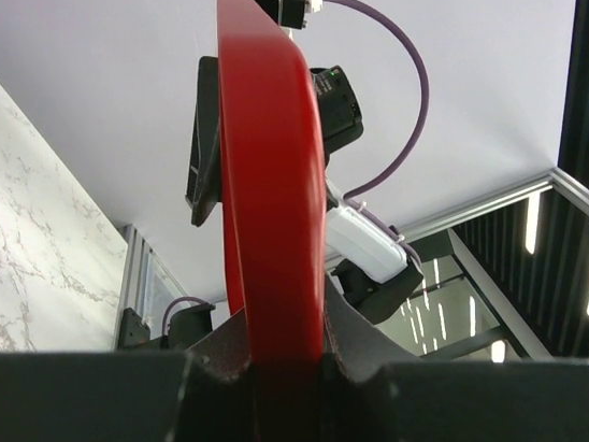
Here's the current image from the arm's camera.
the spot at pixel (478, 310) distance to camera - 4.053 meters
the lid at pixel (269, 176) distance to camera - 0.061 meters
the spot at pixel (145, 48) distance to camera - 0.646 meters
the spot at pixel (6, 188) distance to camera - 0.522 meters
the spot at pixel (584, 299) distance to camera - 2.851 meters
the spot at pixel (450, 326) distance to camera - 4.079 meters
